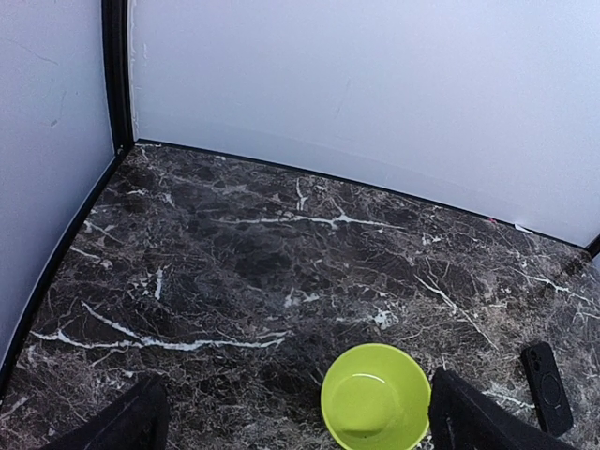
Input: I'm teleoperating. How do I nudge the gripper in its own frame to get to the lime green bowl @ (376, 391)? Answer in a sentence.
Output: The gripper should go 8.3 cm to the right, 18.7 cm down and 13.7 cm forward.
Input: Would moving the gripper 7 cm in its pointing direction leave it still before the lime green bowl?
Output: yep
